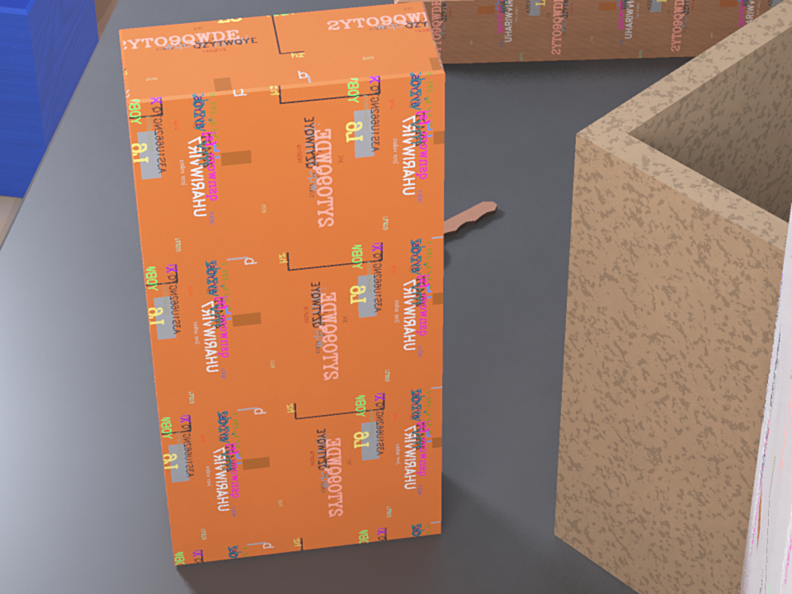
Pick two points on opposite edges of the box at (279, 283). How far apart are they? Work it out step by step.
True size: about 9.1 cm
Endpoints: (146, 297), (442, 267)
Size in the image = sqrt((442 - 146)^2 + (297 - 267)^2) = 298 px
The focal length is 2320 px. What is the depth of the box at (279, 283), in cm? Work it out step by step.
Depth = focal length * true size / size in the image = 2320 * 9.1 / 298 = 70.8 cm
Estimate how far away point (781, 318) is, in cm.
51.5
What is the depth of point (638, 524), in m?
0.750
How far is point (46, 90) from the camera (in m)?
2.226
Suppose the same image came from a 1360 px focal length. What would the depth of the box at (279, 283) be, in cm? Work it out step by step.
Depth = focal length * true size / size in the image = 1360 * 9.1 / 298 = 41.5 cm
